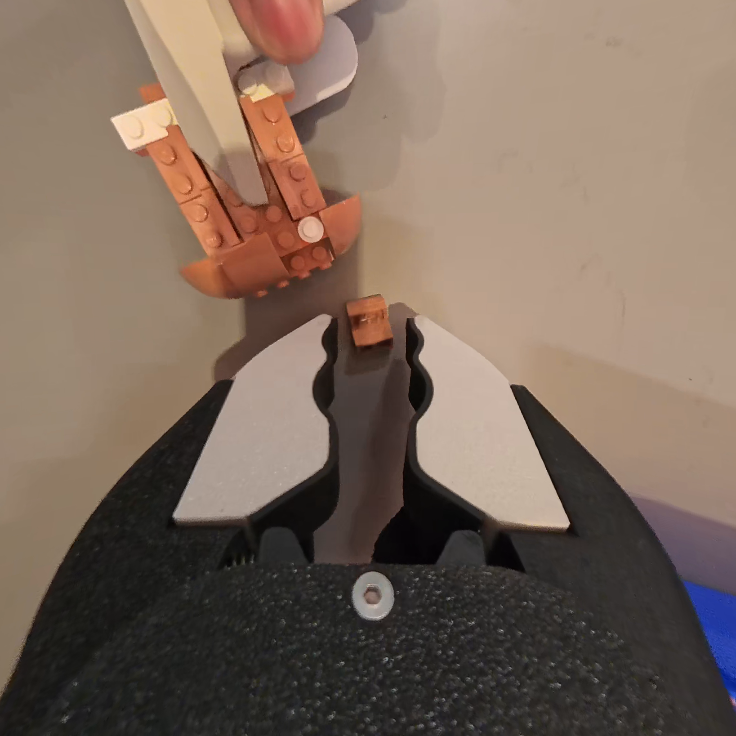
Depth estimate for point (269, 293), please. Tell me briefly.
The camera is separated from point (269, 293) by 151 mm.
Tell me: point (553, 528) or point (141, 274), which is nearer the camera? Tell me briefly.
Of point (141, 274) and point (553, 528), the one nearer the lens is point (553, 528).
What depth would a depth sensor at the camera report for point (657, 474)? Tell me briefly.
Point (657, 474) appears at a camera distance of 171 mm.
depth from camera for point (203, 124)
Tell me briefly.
From the lens, point (203, 124) is about 84 mm away.
